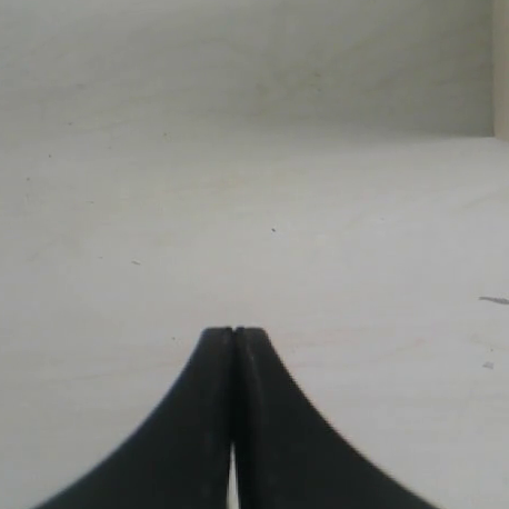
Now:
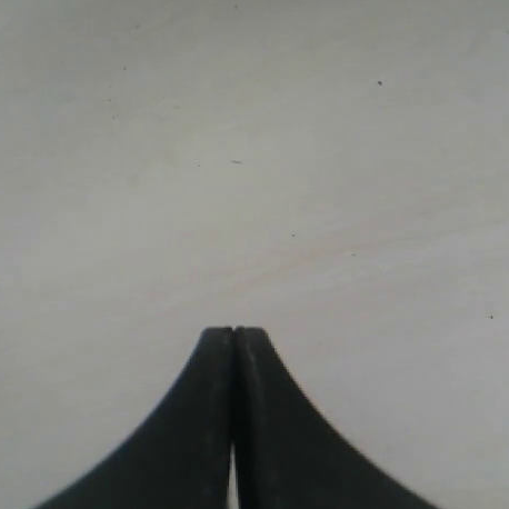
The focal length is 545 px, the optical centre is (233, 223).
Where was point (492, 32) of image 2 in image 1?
[371, 216]
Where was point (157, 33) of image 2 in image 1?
[87, 136]
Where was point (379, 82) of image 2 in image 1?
[274, 230]
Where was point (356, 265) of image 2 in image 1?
hidden
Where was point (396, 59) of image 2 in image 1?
[291, 216]
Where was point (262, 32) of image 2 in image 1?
[184, 163]
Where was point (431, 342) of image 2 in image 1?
hidden
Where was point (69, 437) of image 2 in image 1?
out of view
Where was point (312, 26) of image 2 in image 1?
[228, 170]
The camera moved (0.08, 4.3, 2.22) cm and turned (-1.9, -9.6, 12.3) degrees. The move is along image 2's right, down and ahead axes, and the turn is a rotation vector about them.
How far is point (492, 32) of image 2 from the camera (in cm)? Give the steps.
In image 1: (371, 216)
Lens distortion: small
Corrected for the turn = (371, 216) rotated by (1.9, 9.6, -12.3) degrees = (466, 156)
Shift in y = 156 - 32 = 124 px
Pixels from centre = 156 - 223 = -67 px
Depth = (focal length × move down - pixels from centre × move ahead) / shift = (545 × 4.3 - (-67) × 2.22) / 124 = (2343.5 - (-148.74)) / 124 = 2492.24 / 124 = 20.1 cm
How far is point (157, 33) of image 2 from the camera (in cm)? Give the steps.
In image 1: (87, 136)
Lens distortion: small
Corrected for the turn = (87, 136) rotated by (1.9, 9.6, -12.3) degrees = (164, 143)
Shift in y = 143 - 33 = 110 px
Pixels from centre = 143 - 223 = -80 px
Depth = (focal length × move down - pixels from centre × move ahead) / shift = (545 × 4.3 - (-80) × 2.22) / 110 = (2343.5 - (-177.6)) / 110 = 2521.1 / 110 = 22.9 cm
